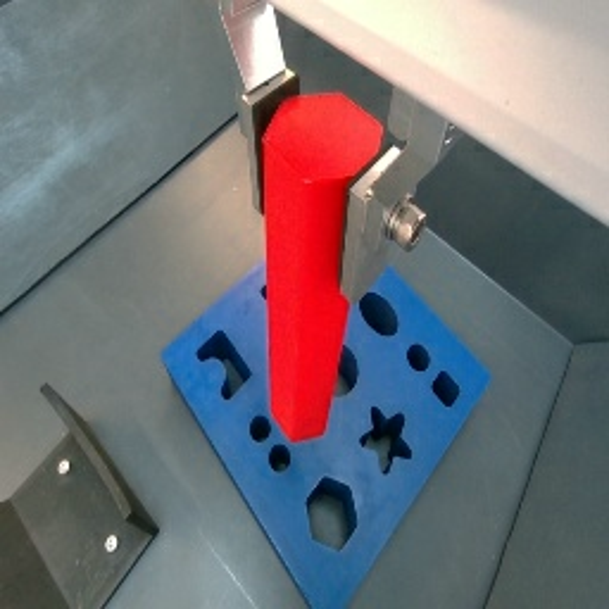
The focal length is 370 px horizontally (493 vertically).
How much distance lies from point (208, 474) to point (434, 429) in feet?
0.71

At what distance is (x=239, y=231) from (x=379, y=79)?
0.750 feet

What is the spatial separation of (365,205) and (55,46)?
1.644ft

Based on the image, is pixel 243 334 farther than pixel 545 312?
No

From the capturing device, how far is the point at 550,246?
410 millimetres

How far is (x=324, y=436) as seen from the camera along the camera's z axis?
329mm

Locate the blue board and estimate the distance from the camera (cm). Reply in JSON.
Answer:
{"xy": [403, 486], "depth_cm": 31.5}

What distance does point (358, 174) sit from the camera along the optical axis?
115 millimetres

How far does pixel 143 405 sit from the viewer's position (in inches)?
15.18

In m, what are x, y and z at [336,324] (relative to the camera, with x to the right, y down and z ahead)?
(0.017, 0.007, 0.162)

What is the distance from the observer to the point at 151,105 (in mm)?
501

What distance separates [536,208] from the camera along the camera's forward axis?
1.328 feet

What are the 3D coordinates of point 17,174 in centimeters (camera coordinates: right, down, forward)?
(-32.2, -11.2, 42.2)

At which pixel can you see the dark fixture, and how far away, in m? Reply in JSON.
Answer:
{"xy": [84, 524], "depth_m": 0.332}

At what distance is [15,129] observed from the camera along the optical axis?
0.42m

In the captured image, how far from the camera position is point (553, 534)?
321mm

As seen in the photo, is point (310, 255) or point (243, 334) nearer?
point (310, 255)

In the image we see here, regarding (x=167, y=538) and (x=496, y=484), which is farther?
(x=496, y=484)

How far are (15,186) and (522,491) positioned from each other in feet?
1.97
